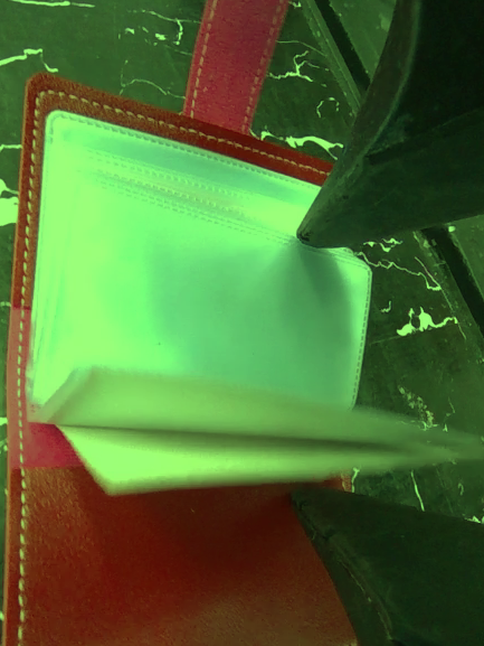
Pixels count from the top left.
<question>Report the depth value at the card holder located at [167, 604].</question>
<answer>11 cm.</answer>
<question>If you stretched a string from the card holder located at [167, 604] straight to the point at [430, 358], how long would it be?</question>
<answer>15 cm.</answer>
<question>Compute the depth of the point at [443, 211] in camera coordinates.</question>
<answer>12 cm.</answer>
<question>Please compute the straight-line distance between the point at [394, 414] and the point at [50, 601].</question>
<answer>13 cm.</answer>
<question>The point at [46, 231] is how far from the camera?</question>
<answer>12 cm.</answer>
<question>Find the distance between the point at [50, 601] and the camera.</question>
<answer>10 cm.</answer>
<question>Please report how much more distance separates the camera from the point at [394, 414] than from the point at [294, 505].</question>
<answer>5 cm.</answer>
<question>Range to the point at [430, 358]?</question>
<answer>21 cm.</answer>
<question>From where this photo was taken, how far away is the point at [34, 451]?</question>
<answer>11 cm.</answer>
